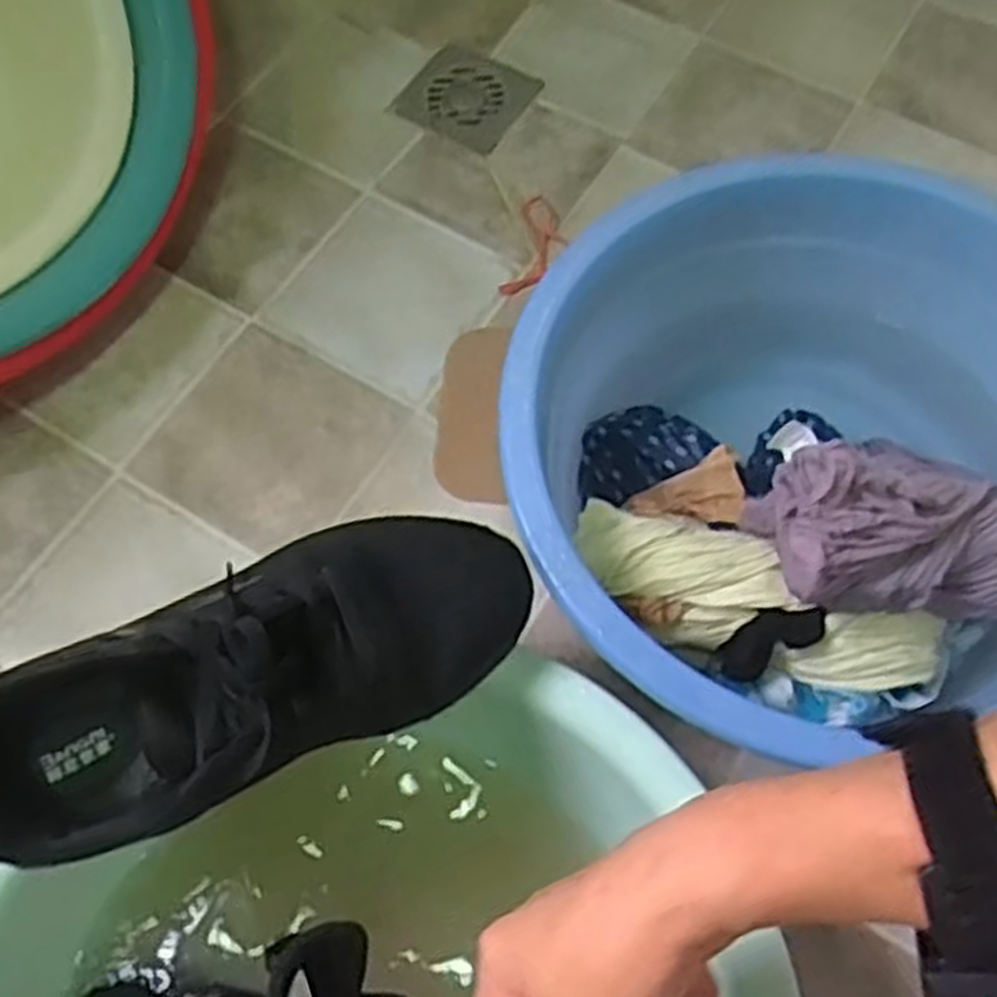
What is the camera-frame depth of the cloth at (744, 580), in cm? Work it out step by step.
Edge pixels: (577, 550), (944, 653)
Physical span parallel to the image plane: about 21.0 cm
Apparent span = sqrt((944 - 577)^2 + (653 - 550)^2) = 381 px
Focal length: about 990 px
Distance = focal length * physical span / apparent span = 990 * 21.0 / 381 = 54.6 cm
